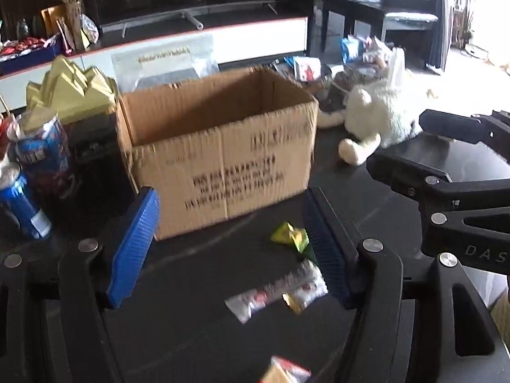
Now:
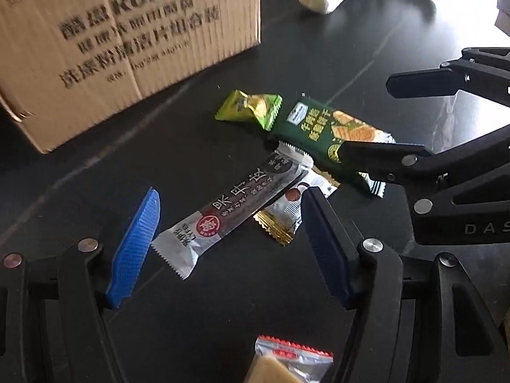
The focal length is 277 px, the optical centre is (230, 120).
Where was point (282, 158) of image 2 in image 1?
[304, 268]
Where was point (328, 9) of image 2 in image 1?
[358, 163]
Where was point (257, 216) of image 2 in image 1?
[285, 296]
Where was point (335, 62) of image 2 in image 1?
[352, 208]
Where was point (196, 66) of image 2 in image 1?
[264, 203]
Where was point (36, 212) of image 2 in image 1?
[148, 274]
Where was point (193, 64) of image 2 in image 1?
[262, 202]
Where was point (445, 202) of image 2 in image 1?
on the gripper
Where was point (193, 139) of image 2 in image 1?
[256, 250]
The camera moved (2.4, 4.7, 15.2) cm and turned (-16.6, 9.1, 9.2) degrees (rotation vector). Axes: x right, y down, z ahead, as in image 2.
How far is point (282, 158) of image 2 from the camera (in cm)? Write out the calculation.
Same point in image 1: (304, 268)
Lens distortion: too large to triangulate
Estimated depth ~ 16.8 cm
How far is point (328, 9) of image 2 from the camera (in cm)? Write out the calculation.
Same point in image 1: (358, 163)
Lens distortion: too large to triangulate
Estimated depth ~ 29.8 cm
